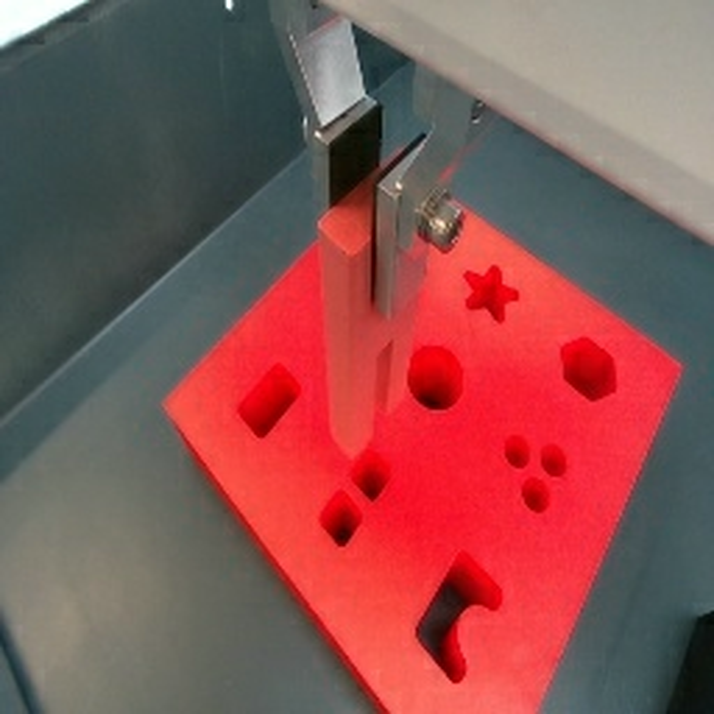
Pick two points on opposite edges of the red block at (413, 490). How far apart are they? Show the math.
Physical span ~ 23.1 cm
Edge pixels: (304, 603), (595, 302)
Span in the image = sqrt((595 - 304)**2 + (603 - 302)**2) = 419 px
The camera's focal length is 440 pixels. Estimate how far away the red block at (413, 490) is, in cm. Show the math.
Depth = focal length * physical span / span in the image = 440 * 23.1 / 419 = 24.3 cm
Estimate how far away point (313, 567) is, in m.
0.22
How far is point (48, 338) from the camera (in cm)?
32.2
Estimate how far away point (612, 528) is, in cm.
22.5
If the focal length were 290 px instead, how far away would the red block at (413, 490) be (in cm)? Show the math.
Depth = focal length * physical span / span in the image = 290 * 23.1 / 419 = 16.0 cm
